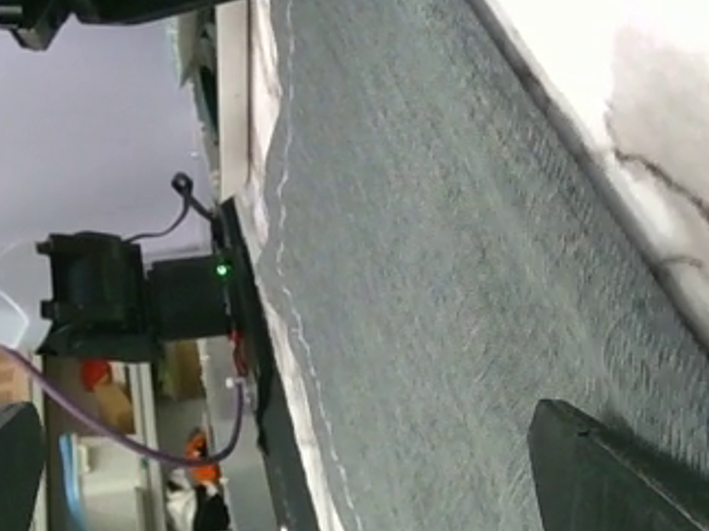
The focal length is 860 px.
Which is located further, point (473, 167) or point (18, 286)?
point (18, 286)

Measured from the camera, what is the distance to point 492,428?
0.644 ft

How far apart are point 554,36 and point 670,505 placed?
90 mm

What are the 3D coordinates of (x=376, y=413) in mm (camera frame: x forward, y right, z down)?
(298, 7, 52)

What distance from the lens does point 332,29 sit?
0.295 m

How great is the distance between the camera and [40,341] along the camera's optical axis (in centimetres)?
57.8

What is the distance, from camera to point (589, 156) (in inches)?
5.83

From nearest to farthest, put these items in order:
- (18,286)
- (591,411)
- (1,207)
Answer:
(591,411) → (18,286) → (1,207)

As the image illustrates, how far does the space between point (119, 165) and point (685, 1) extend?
84.2 cm

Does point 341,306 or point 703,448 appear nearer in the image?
point 703,448

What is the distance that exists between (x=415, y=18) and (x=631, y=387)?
112 mm

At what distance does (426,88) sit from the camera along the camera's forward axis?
8.42 inches

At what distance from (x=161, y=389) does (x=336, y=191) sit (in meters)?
2.575

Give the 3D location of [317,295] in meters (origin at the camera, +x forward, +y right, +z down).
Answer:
(0.369, -0.016, 0.013)

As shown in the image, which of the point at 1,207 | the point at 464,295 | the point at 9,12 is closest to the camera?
the point at 464,295

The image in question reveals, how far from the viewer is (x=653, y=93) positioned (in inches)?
5.08

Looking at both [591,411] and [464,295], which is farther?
[464,295]

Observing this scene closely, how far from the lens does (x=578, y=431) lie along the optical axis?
0.414ft

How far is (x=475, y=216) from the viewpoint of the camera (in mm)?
193

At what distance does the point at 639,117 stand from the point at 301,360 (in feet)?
0.964

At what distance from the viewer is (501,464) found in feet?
0.638

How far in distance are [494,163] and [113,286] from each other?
459 mm

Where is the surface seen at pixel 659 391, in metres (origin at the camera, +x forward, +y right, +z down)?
(0.131, 0.046, 0.019)
